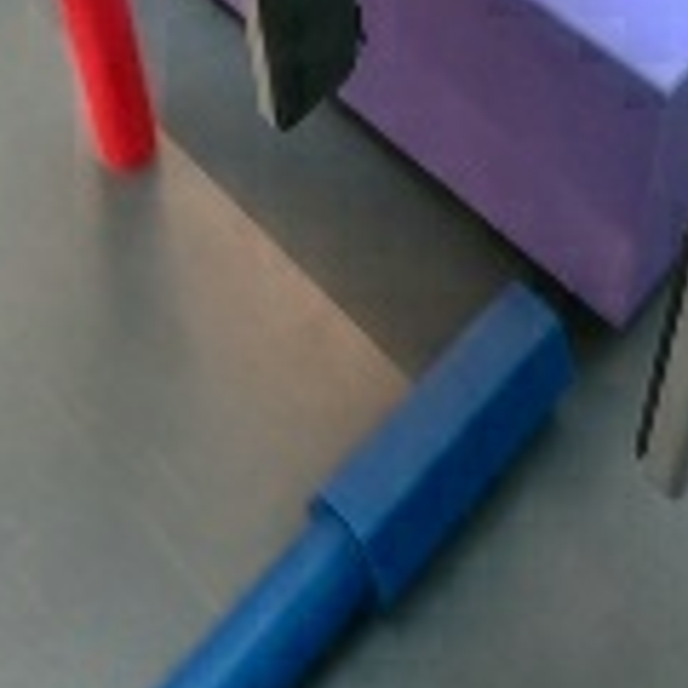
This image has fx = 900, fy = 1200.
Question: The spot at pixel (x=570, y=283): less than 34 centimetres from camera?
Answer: Yes.

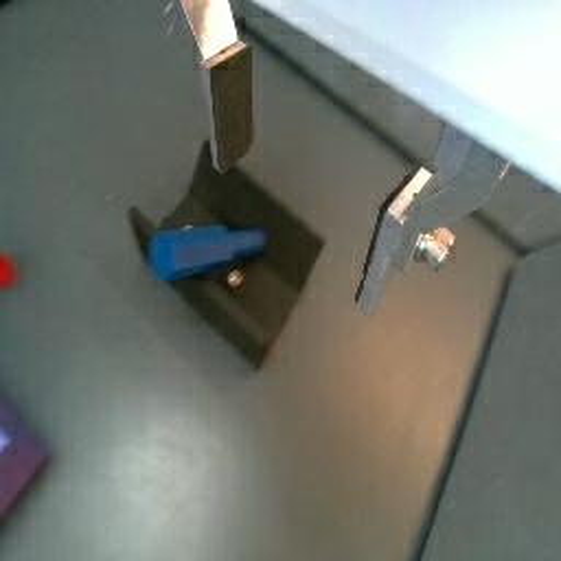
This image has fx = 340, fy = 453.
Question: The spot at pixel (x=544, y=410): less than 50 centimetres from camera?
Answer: Yes.

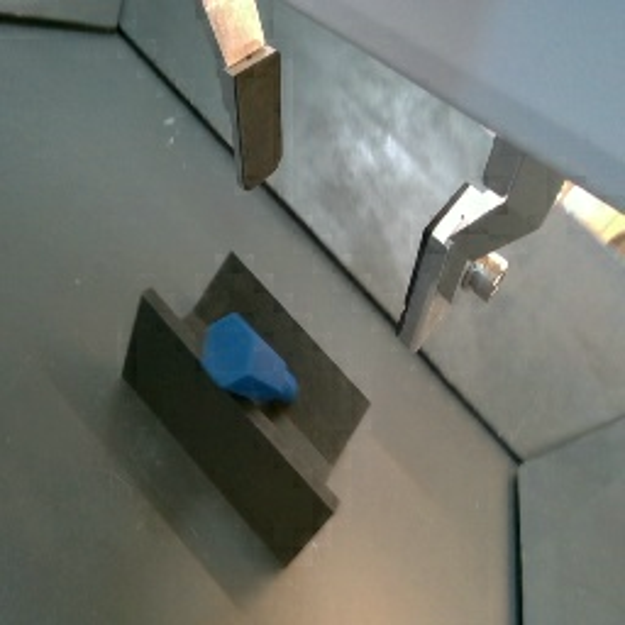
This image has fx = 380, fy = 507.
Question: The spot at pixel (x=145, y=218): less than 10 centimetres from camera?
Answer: No.

